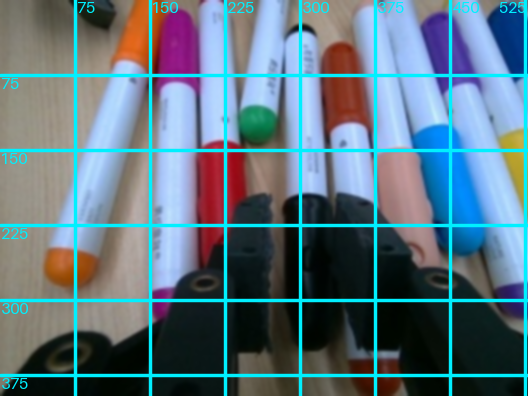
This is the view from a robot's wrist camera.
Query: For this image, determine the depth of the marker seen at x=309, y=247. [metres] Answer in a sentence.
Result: The depth is 0.096 meters.
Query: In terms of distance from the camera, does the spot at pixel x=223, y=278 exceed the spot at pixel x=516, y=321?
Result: no
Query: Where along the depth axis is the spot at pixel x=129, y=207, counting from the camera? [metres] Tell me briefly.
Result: 0.138 meters.
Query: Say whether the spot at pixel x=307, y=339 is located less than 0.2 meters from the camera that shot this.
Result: yes
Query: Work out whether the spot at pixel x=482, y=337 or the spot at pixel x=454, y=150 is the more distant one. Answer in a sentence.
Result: It would be the spot at pixel x=454, y=150.
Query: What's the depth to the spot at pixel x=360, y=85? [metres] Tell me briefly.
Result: 0.149 meters, roughly.
